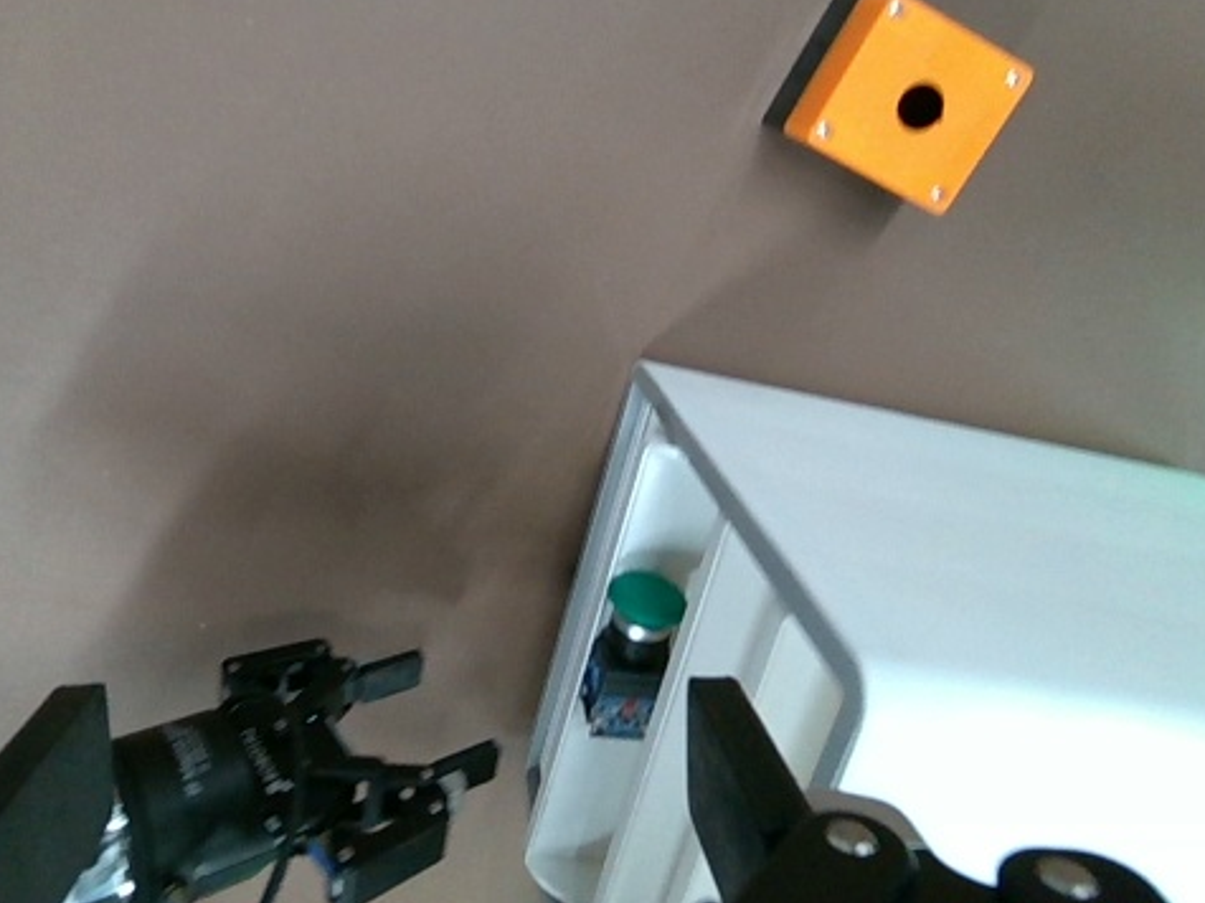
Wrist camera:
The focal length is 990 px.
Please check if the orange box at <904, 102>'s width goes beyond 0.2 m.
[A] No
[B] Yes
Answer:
A
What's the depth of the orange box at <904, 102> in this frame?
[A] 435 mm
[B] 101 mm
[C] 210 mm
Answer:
A
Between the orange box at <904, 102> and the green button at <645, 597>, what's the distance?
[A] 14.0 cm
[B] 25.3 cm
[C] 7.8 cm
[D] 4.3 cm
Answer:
B
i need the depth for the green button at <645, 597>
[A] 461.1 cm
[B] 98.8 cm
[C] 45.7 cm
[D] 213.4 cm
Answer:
C
